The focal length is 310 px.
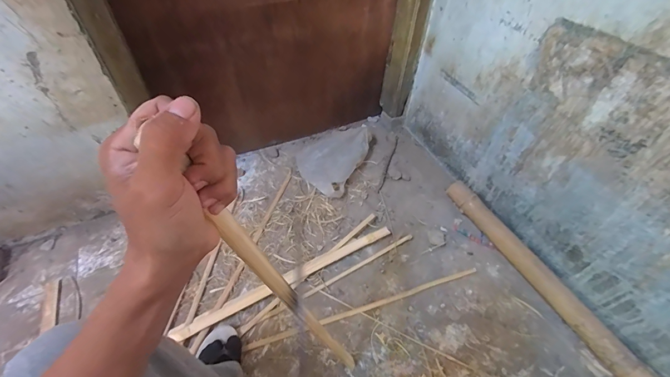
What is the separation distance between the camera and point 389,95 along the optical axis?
122.3 cm

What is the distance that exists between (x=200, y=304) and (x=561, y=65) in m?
1.033

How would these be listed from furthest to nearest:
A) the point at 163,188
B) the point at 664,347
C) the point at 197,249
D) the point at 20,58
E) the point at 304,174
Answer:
the point at 304,174 → the point at 664,347 → the point at 20,58 → the point at 197,249 → the point at 163,188

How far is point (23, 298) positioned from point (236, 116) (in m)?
0.743

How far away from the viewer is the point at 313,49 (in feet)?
3.286

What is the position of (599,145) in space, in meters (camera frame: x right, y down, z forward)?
(0.572, -0.092, 0.676)

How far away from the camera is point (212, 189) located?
0.712 ft

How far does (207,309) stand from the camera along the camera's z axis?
0.796m

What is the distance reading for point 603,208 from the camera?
2.323 ft

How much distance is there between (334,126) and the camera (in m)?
1.296

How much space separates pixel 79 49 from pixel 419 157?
3.358 feet

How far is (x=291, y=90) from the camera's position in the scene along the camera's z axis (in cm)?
108.4

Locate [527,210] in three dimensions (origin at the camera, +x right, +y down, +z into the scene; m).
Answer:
(0.550, 0.063, 0.892)

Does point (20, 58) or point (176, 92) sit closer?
point (20, 58)

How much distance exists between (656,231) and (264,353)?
2.883 ft

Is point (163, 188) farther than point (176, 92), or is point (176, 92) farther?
point (176, 92)

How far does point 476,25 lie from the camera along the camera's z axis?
2.816 feet

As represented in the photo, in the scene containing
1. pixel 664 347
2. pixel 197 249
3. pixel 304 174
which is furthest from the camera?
pixel 304 174

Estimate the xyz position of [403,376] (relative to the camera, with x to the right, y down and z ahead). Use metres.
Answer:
(0.158, 0.431, 0.718)

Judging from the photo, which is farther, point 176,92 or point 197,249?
point 176,92

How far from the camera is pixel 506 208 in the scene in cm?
96.0

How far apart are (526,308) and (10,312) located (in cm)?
132.7

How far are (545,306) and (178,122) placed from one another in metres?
0.985
